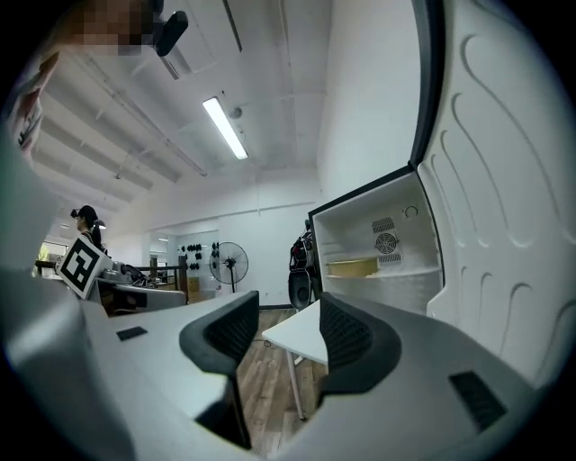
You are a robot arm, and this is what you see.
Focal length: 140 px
Q1. Camera distance of point column 259, row 235? Answer in a sentence.
A1. It's about 277 centimetres away.

Q2. How far into the scene is point column 266, row 232, counting from the camera? Tell me briefly.
A2. 277 centimetres.

Q3. What distance separates point column 203, row 244 from the camera? Tell me briefly.
A3. Looks like 385 centimetres.

Q4. From this vantage point, how far off is point column 170, row 225? Tell me briefly.
A4. Looks like 304 centimetres.

Q5. Give me the range from the camera to point column 216, row 159. Tell me briefly.
A5. Maybe 270 centimetres.

Q6. Camera distance of point column 193, row 200? Tell me briefly.
A6. 308 centimetres or so.

Q7. Estimate depth: point column 183, row 177. Tell me briefly.
A7. Approximately 326 centimetres.

